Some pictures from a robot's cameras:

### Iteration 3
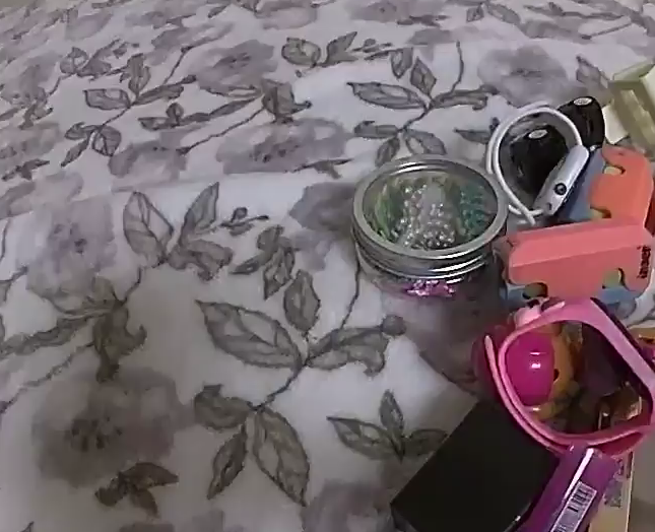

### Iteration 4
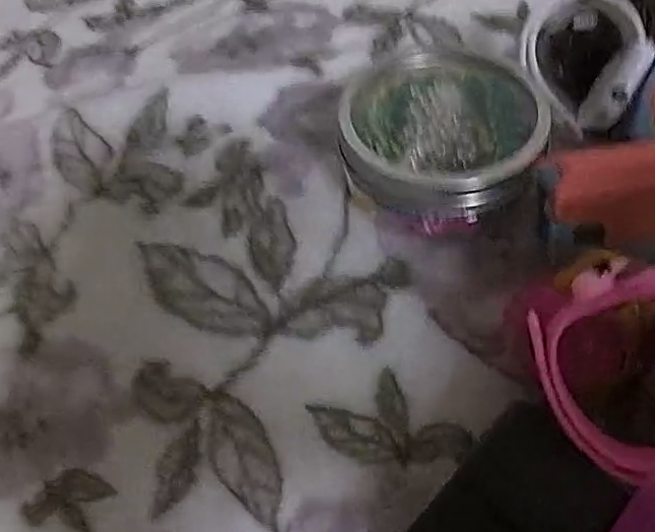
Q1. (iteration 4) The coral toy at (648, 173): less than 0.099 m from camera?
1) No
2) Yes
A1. 1

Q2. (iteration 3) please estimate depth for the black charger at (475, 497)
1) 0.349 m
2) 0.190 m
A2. 2

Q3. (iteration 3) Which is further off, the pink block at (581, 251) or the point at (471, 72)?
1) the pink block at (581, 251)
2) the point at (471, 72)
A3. 2

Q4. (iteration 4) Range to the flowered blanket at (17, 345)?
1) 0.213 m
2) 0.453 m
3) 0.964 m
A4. 1

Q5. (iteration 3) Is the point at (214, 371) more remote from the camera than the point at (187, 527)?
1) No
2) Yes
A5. 2

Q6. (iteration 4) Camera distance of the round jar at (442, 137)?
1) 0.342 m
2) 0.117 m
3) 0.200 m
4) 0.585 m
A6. 3

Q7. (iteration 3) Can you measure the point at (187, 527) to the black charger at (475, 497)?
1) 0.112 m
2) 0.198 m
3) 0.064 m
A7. 1

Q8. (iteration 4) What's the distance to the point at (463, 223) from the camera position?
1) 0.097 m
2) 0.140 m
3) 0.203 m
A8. 3

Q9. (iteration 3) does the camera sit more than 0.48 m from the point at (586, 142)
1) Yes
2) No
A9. 2

